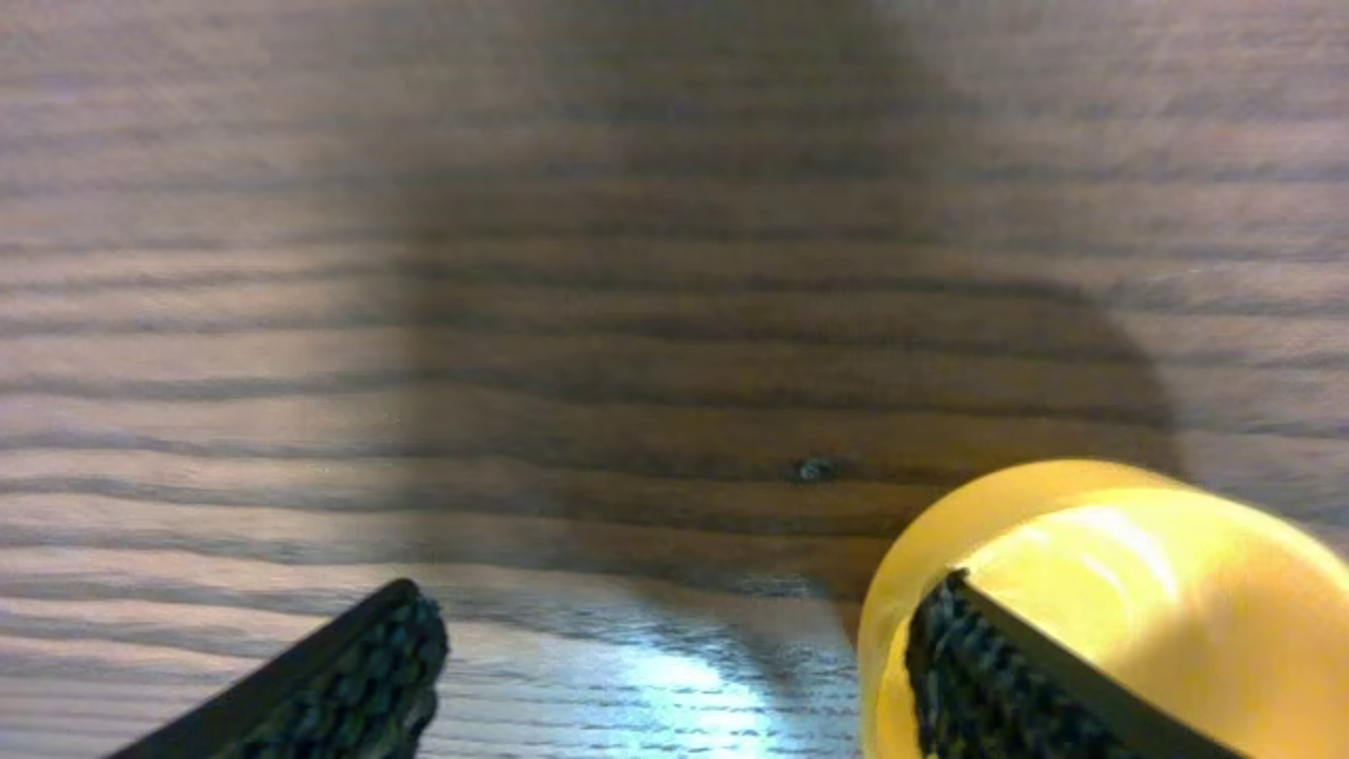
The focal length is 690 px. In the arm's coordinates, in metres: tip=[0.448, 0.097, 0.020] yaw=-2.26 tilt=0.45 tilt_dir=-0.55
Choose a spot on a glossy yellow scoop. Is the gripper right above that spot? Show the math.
Glossy yellow scoop: pixel (1177, 587)
Going straight down, the gripper lands at: (684, 572)
Error right in the image ≈ 0.080 m
Error up in the image ≈ 0.000 m
Image right, in the arm's axes = (cos(yaw), sin(yaw)) = (cos(-2.26), sin(-2.26)) = (-0.636, -0.772)
Image up, in the arm's axes = (-sin(yaw), cos(yaw)) = (0.772, -0.636)
Move = error right × image right + error up × image up = 0.080 × (-0.636, -0.772) + 0.000 × (0.772, -0.636) = (-0.051, -0.062) m
New position = tip + move = (0.448, 0.097) + (-0.051, -0.062) = (0.397, 0.035) m
Distance to move = √((-0.051)² + (-0.062)²) = 0.080 m
Lined up (within 0.02 m)? 0.080 ≥ 0.02, so no
